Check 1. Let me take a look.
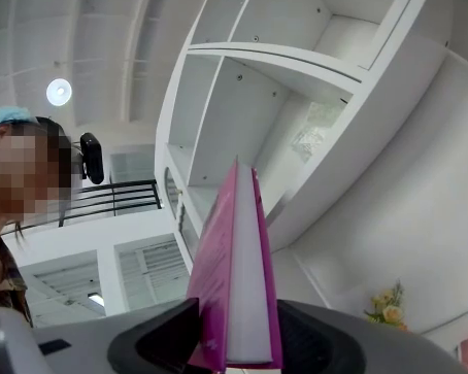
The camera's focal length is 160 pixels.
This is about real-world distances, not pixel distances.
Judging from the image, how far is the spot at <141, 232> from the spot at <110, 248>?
0.43 m
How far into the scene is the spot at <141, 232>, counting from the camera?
1.66 m
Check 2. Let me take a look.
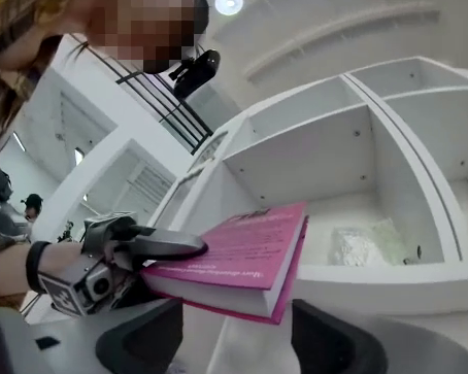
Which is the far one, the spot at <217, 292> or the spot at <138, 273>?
The spot at <138, 273>
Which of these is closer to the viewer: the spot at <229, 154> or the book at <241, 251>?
The book at <241, 251>
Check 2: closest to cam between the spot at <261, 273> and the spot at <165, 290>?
The spot at <261, 273>
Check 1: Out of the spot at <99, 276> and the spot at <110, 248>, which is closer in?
The spot at <99, 276>
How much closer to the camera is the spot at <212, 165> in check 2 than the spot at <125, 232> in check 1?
1.13 m
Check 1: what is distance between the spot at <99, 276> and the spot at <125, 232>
0.59 m
